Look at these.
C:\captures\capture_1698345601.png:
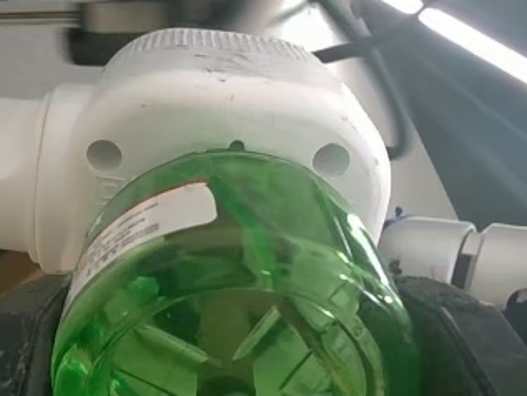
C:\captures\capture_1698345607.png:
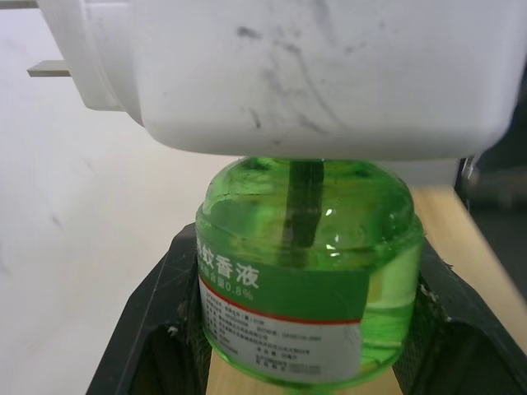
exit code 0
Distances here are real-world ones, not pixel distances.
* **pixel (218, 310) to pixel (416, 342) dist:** 1.6 inches
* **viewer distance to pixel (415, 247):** 2.4 inches
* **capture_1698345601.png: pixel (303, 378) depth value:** 3.0 inches
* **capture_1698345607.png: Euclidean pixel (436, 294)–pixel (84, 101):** 2.8 inches
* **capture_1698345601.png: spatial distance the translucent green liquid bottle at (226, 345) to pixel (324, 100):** 1.7 inches
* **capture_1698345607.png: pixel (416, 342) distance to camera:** 2.5 inches
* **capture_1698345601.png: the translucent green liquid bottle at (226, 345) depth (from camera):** 2.9 inches
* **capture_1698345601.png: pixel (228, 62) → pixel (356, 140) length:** 0.9 inches
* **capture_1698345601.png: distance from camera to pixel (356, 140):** 3.9 inches
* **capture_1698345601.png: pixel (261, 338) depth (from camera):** 2.9 inches
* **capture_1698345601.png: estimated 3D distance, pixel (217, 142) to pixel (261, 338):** 1.4 inches
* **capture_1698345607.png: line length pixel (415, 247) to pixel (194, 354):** 1.8 inches
